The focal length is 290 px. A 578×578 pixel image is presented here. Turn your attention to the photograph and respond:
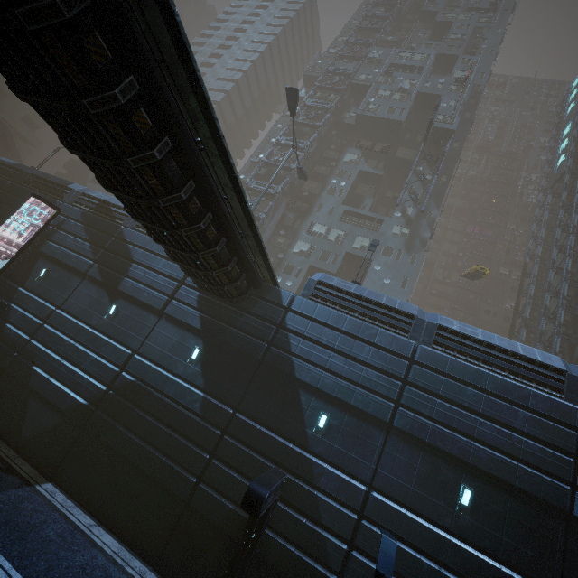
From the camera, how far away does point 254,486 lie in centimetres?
804

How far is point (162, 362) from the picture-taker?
14.0m

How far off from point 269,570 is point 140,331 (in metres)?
11.4

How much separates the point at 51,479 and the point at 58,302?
29.2ft

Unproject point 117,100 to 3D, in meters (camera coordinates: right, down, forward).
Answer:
(-3.35, -3.69, 5.66)

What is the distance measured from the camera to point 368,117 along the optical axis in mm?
36688

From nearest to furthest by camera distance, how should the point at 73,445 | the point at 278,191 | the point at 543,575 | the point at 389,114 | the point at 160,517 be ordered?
the point at 543,575 < the point at 160,517 < the point at 73,445 < the point at 278,191 < the point at 389,114

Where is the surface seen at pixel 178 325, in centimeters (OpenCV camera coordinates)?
(-565, 187, 1477)

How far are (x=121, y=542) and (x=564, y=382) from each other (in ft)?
60.5

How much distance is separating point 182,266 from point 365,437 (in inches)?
409

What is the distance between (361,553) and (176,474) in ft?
24.3

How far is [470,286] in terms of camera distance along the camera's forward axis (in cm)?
5353

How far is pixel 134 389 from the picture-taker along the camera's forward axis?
43.9 feet

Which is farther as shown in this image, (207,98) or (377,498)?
(377,498)

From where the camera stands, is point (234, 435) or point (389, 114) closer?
point (234, 435)

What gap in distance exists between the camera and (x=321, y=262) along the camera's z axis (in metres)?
31.5

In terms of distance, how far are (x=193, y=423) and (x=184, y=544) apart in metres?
4.09

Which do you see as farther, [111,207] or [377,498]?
[111,207]

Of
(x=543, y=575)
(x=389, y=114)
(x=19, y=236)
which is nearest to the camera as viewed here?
(x=543, y=575)

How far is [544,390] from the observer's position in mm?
11547

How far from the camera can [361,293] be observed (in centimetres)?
1455

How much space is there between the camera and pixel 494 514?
9922 mm

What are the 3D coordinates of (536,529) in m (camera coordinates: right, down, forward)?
(8.24, 8.00, 9.61)
